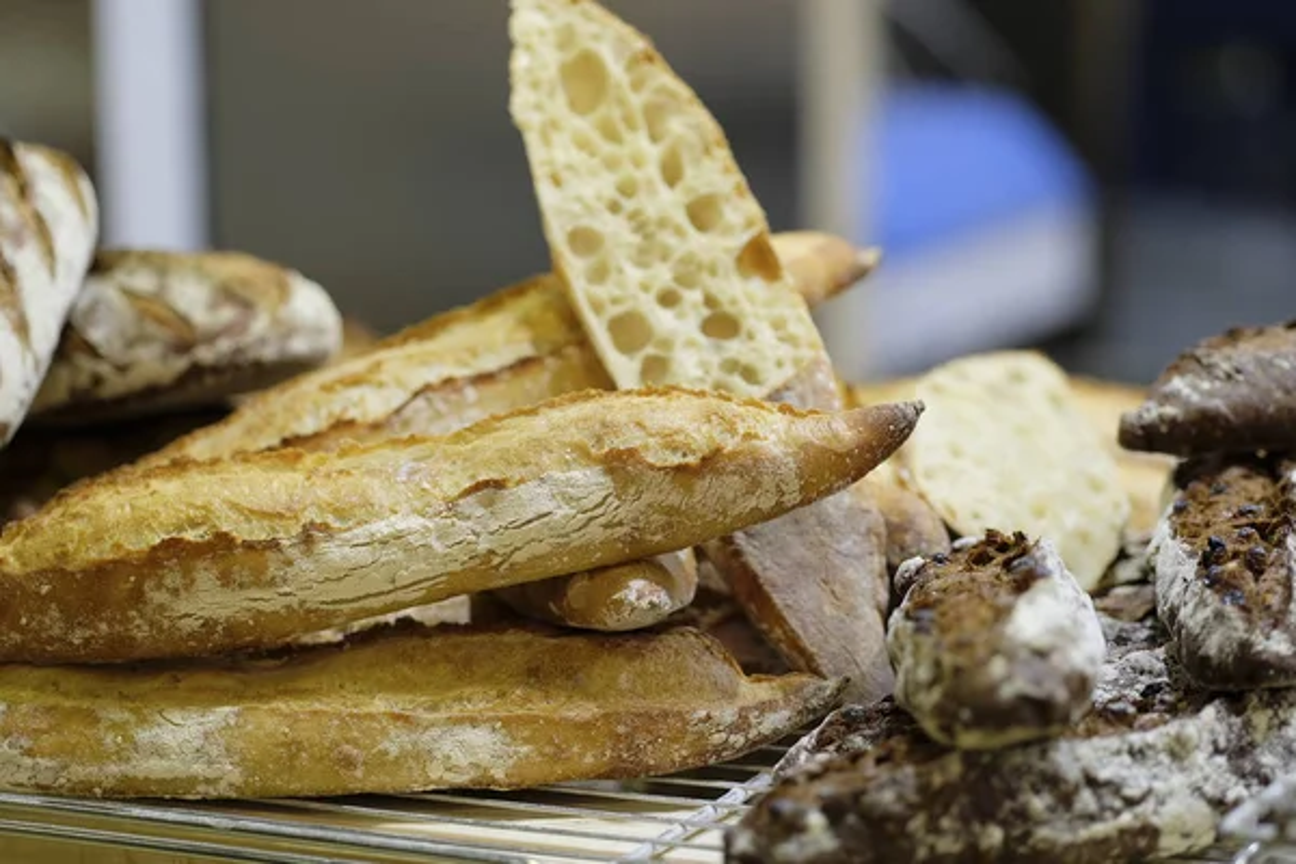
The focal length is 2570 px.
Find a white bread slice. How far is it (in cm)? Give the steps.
Pixel: (1016, 459)
Endpoints: (923, 376), (1117, 547)
Size in pixels = √((1117 − 923)² + (547 − 376)²) = 259 px
True size ≈ 11.6 cm
Distance from the camera = focal length × true size / size in pixels = 2570 × 11.6 / 259 = 115.1 cm
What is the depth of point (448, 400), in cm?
110.9
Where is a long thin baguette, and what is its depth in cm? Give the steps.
Pixel: (463, 363)
Endpoints: (145, 461), (871, 253)
Size in pixels = √((871 − 145)² + (461 − 253)²) = 755 px
True size ≈ 32.9 cm
Distance from the camera = focal length × true size / size in pixels = 2570 × 32.9 / 755 = 112.0 cm
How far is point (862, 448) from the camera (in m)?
0.968
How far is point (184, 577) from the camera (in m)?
0.969
